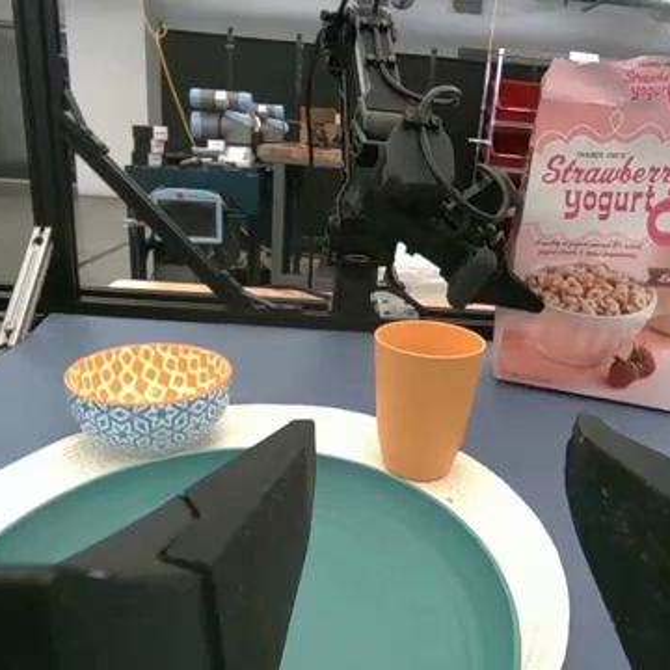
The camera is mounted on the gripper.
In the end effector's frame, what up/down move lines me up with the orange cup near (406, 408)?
0.129 meters down

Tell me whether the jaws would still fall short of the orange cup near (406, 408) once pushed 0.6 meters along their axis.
no

